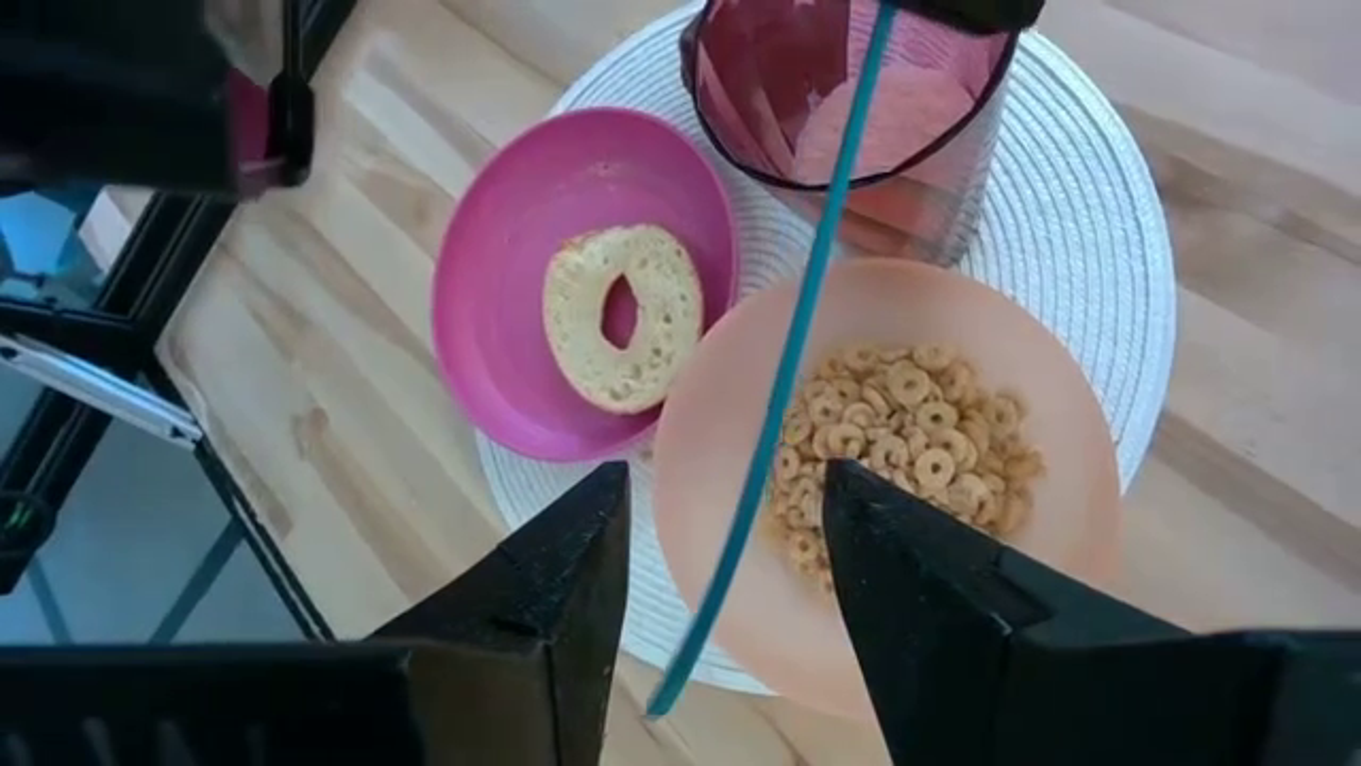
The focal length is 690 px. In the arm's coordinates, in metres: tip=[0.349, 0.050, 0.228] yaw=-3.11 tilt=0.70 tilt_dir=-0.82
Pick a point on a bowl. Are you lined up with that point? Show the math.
Bowl: at (602, 169)
Spot straight below the gripper: (952, 494)
Offset right in the image ≈ -0.176 m
Offset up in the image ≈ 0.186 m
Image right, in the arm's axes = (cos(yaw), sin(yaw)) = (cos(-3.11), sin(-3.11)) = (-1.000, -0.032)
Image up, in the arm's axes = (-sin(yaw), cos(yaw)) = (0.032, -1.000)
Move = offset right × image right + offset up × image up = -0.176 × (-1.000, -0.032) + 0.186 × (0.032, -1.000) = (0.182, -0.180) m
Target = tip + move = (0.349, 0.050) + (0.182, -0.180) = (0.531, -0.130) m
Distance to move = √(0.182² + (-0.180)²) = 0.256 m
Lined up (within 0.02 m)? 0.256 ≥ 0.02, so no
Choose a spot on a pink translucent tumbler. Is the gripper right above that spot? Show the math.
Pink translucent tumbler: at (773, 52)
Spot straight below the gripper: (952, 494)
Offset right in the image ≈ -0.030 m
Offset up in the image ≈ 0.148 m
Image right, in the arm's axes = (cos(yaw), sin(yaw)) = (cos(-3.11), sin(-3.11)) = (-1.000, -0.032)
Image up, in the arm's axes = (-sin(yaw), cos(yaw)) = (0.032, -1.000)
Move = offset right × image right + offset up × image up = -0.030 × (-1.000, -0.032) + 0.148 × (0.032, -1.000) = (0.035, -0.147) m
Target = tip + move = (0.349, 0.050) + (0.035, -0.147) = (0.384, -0.097) m
Distance to move = √(0.035² + (-0.147)²) = 0.151 m
Lined up (within 0.02 m)? 0.151 ≥ 0.02, so no
